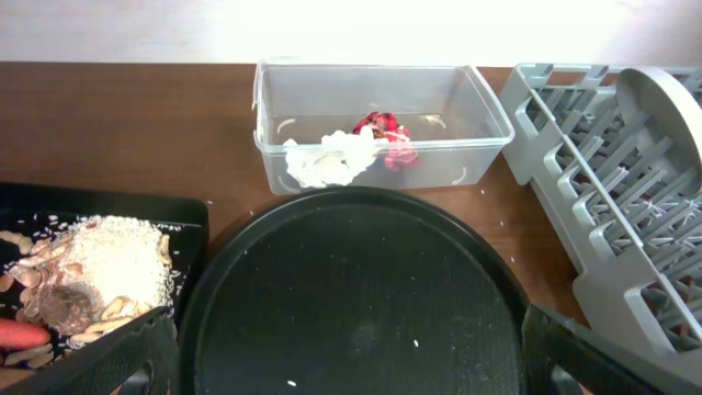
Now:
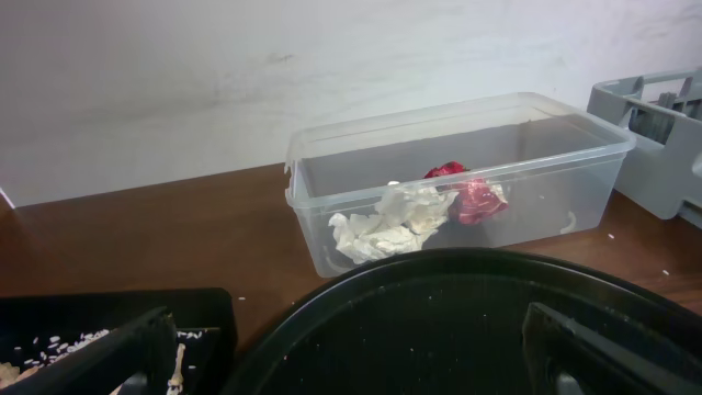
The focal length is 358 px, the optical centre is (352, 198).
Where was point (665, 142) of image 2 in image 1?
[540, 130]
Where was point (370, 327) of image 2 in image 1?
[306, 237]
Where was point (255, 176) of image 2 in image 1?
[212, 74]
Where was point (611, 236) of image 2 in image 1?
[482, 192]
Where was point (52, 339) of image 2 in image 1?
[50, 217]
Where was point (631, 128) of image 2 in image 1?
[527, 109]
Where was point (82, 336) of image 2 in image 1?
[78, 218]
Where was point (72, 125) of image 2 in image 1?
out of view
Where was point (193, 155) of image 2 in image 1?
[149, 41]
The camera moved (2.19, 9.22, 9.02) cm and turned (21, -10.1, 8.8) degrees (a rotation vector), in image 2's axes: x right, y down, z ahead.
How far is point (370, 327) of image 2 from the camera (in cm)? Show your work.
In image 1: (306, 237)
Lens distortion: small
With the camera's turn undone = (306, 237) rotated by (-21, 10.1, -8.8) degrees = (386, 384)
Parallax in y = 384 − 327 = 57 px
Pixels from centre = 384 − 198 = 186 px
Depth = (focal length × move down − pixels from centre × move ahead) / parallax = (358 × 9.22 − 186 × 9.02) / 57 = (3300.76 − 1677.72) / 57 = 1623.04 / 57 = 28.5 cm
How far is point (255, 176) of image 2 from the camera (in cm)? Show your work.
In image 1: (212, 74)
Lens distortion: small
With the camera's turn undone = (212, 74) rotated by (-21, 10.1, -8.8) degrees = (280, 228)
Parallax in y = 228 − 176 = 52 px
Pixels from centre = 228 − 198 = 30 px
Depth = (focal length × move down − pixels from centre × move ahead) / parallax = (358 × 9.22 − 30 × 9.02) / 52 = (3300.76 − 270.6) / 52 = 3030.16 / 52 = 58.3 cm
